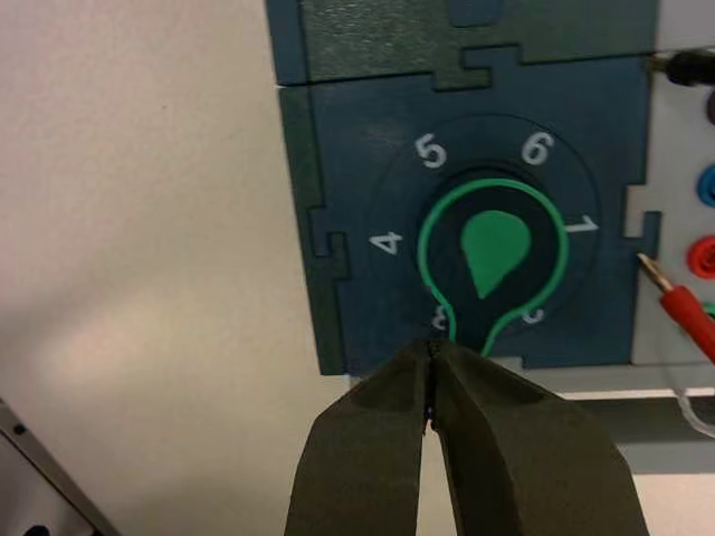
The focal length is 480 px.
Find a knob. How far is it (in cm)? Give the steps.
Location: (494, 264)
Edges: (435, 296), (546, 196)
Size in the image = √((546 - 435)² + (296 - 196)²) = 149 px
Physical size ≈ 4.1 cm
Depth = focal length × physical size / size in the image = 480 × 4.1 / 149 = 13.2 cm
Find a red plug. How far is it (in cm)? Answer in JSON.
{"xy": [690, 306], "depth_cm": 13.4}
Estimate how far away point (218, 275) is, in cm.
25.8
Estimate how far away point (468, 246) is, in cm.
13.2
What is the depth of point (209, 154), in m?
0.24
